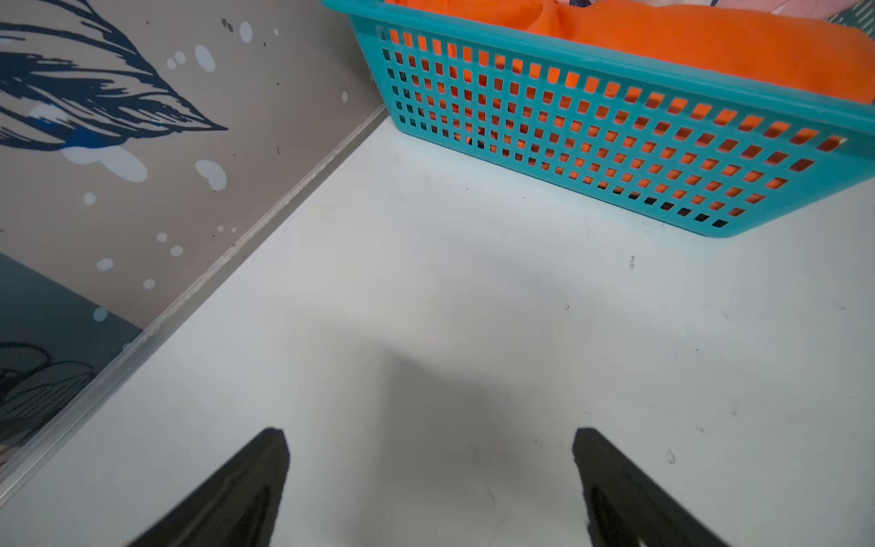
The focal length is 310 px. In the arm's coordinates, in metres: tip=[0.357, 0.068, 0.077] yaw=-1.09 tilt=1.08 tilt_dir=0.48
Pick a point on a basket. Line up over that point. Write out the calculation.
Basket: pixel (568, 132)
Where the gripper would land: (432, 462)
Gap right in the image: about 0.087 m
Gap up in the image: about 0.167 m
Image right, in the arm's axes = (cos(yaw), sin(yaw)) = (cos(-1.09), sin(-1.09)) = (0.462, -0.887)
Image up, in the arm's axes = (-sin(yaw), cos(yaw)) = (0.887, 0.462)
Move = gap right * image right + gap up * image up = 0.087 * (0.462, -0.887) + 0.167 * (0.887, 0.462) = (0.188, 0.000) m
Target = tip + move = (0.357, 0.068) + (0.188, 0.000) = (0.545, 0.068) m
Length of the move = sqrt(0.188^2 + 0.000^2) = 0.188 m
Lined up before moving (within 0.02 m)? 0.188 >= 0.02, so no
